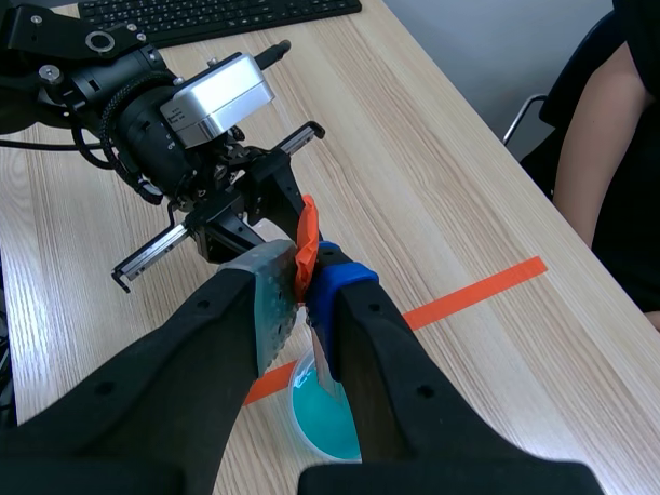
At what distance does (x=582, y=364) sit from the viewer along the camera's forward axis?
0.422 m

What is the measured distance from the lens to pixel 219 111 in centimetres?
19.2

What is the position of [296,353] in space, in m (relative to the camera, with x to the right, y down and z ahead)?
(-0.033, 0.104, 0.414)

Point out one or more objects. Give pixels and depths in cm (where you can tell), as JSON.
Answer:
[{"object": "blue beaker", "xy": [325, 420]}, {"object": "keyboard", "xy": [217, 11], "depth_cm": 64.8}]

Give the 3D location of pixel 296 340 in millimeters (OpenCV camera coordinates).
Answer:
(-33, 92, 420)

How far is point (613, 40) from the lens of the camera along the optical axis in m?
0.553

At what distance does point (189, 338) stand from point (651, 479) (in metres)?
0.477

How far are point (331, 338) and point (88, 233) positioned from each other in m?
0.450

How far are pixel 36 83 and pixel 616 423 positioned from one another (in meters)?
0.541

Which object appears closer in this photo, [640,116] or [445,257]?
[445,257]

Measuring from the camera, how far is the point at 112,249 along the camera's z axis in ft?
1.512

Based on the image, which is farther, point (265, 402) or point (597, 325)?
point (597, 325)

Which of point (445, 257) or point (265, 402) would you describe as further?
point (445, 257)

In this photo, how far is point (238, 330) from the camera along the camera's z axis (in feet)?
0.310

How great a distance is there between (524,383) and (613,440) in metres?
0.093

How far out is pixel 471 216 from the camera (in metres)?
0.504

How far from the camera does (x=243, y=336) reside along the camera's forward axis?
3.84 inches

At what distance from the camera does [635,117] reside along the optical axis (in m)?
0.537
